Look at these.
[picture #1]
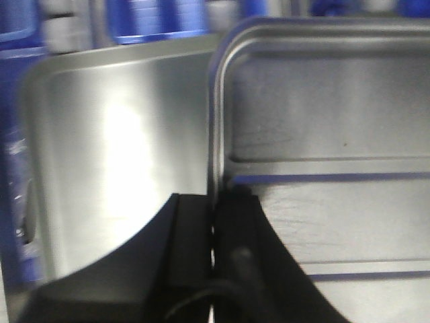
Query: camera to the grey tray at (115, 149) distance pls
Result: 28.6 centimeters.
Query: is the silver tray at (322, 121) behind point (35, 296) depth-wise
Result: Yes.
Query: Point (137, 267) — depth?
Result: 6.7 centimeters.
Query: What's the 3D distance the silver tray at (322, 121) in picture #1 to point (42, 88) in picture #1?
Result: 23.4 centimeters.
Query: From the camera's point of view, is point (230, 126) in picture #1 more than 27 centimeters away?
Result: No.
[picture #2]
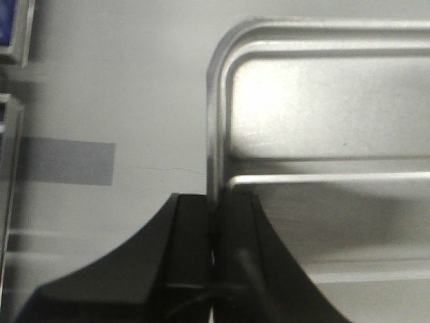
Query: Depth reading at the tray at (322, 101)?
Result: 13.9 centimeters.
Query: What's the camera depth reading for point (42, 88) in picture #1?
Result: 27.4 centimeters.
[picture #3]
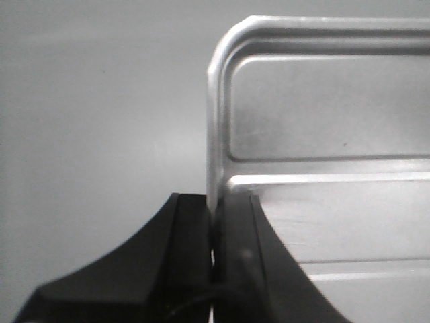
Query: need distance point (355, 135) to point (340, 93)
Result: 1.9 centimeters.
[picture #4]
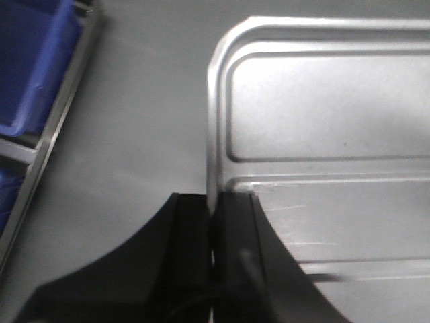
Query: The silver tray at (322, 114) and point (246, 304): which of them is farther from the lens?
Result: The silver tray at (322, 114).
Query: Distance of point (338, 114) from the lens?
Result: 13.2 centimeters.
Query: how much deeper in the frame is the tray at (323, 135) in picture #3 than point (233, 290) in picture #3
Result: 6.3 centimeters.
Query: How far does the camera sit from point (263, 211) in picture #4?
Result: 10.2 centimeters.
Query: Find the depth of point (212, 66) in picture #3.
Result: 12.0 centimeters.
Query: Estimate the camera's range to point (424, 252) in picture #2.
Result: 15.3 centimeters.
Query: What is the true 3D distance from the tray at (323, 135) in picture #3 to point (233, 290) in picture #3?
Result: 8.4 centimeters.
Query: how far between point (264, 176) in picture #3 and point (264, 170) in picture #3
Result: 0.3 centimeters.
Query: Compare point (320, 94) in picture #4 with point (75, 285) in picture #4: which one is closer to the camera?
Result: Point (75, 285) in picture #4.
